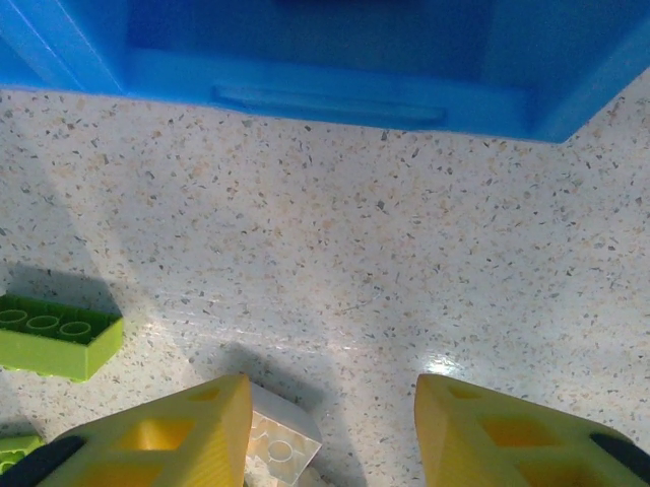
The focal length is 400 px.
closer to camera (the white lego near [276, 446] vs the blue three-compartment tray near [325, 101])	the blue three-compartment tray
the spot at pixel [575, 428] distance from viewpoint	64 mm
3D distance between the blue three-compartment tray near [325, 101] and the white lego near [276, 446]	168 mm
depth order the spot at pixel [29, 446] vs the spot at pixel [493, 118] - farther	the spot at pixel [29, 446]
the spot at pixel [179, 236] z distance from camera	195 mm
